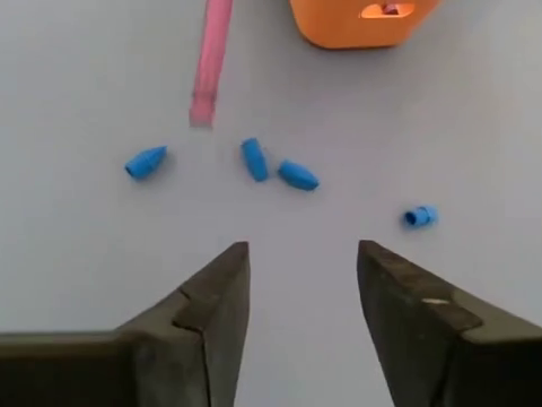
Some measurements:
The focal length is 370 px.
- Tell me how far into the scene pixel (296,364) sits, measured from the camera. [mm] Reply in plain English.
- From the viewpoint of this photo, pixel (296,364) is 187mm away.
- Is the gap between the camera and pixel (398,215) smaller than 600mm?
- Yes.
- What's the range from the camera to pixel (519,323) (mm)? Reply in plain English.
- The z-distance from the camera to pixel (519,323) is 63mm.
- pixel (473,109) or pixel (102,185) nearer to camera
Reply in plain English.
- Depth-wise, of pixel (473,109) and pixel (102,185), the nearer is pixel (102,185).
- Report the depth value at pixel (260,336). [mm] Reply in plain English.
- From where the picture was taken, pixel (260,336) is about 189mm away.
- What's the distance to pixel (457,374) from the camera position (mm)? Reply in plain English.
- The camera is separated from pixel (457,374) by 61mm.
